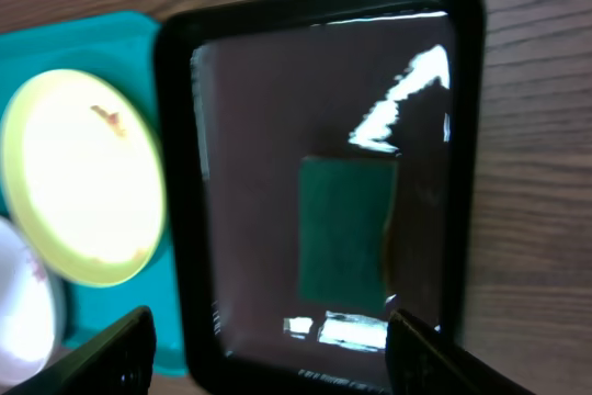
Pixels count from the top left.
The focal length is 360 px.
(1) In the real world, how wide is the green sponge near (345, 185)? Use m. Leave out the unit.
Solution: 0.050
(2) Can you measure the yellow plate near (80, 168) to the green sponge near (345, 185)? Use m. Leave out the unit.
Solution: 0.243
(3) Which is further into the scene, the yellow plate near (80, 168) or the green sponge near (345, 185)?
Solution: yellow plate
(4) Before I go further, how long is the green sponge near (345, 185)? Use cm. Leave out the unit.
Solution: 9.2
